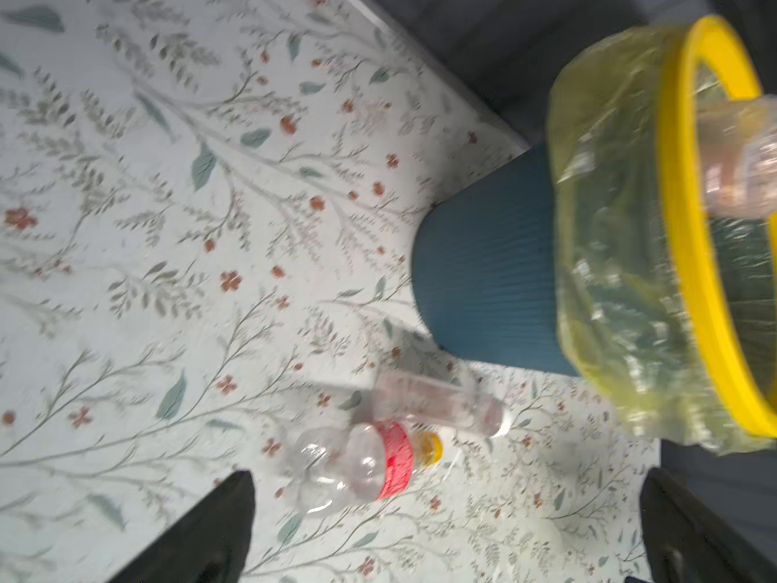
How far does the red label sit from the gripper fingertips?
1: 27.5cm 2: 16.6cm 3: 6.0cm 4: 10.0cm
1
